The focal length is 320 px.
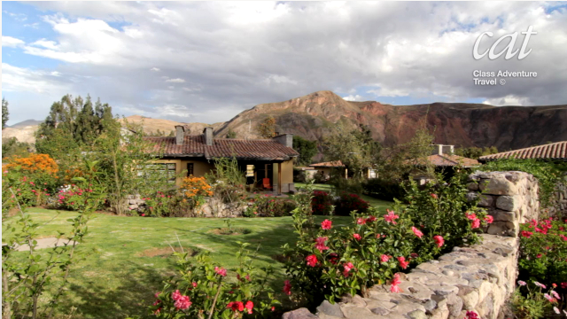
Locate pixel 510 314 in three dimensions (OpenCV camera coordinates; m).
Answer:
(2.60, 1.77, 3.69)

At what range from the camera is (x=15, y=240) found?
240cm

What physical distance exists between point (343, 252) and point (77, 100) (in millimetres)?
37130

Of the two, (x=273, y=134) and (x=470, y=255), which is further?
(x=273, y=134)

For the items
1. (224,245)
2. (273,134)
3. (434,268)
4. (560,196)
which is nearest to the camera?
(434,268)

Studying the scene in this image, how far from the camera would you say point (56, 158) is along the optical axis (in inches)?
601

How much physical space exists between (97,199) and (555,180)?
33.3ft

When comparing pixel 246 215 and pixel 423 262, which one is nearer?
pixel 423 262

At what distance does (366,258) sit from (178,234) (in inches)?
195

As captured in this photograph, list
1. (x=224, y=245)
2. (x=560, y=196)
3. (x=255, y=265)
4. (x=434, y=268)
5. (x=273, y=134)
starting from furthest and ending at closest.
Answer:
(x=273, y=134) > (x=560, y=196) > (x=224, y=245) > (x=255, y=265) > (x=434, y=268)

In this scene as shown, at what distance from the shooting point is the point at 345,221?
30.0ft

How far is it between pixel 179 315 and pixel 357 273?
126 centimetres

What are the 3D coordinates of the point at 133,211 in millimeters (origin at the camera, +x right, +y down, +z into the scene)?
(-4630, 1598, 9953)

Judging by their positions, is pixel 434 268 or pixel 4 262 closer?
pixel 4 262

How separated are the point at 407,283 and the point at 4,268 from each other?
3088mm

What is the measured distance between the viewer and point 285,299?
3.55m

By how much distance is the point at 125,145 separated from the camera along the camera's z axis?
33.7 ft

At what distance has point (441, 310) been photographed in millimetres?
2441

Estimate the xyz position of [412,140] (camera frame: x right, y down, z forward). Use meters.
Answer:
(8.72, -1.29, 21.83)

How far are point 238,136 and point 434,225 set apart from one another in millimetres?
61568

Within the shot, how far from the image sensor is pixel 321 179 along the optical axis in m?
30.6

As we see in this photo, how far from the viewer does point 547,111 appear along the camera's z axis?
67000 mm

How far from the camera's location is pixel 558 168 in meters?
9.04
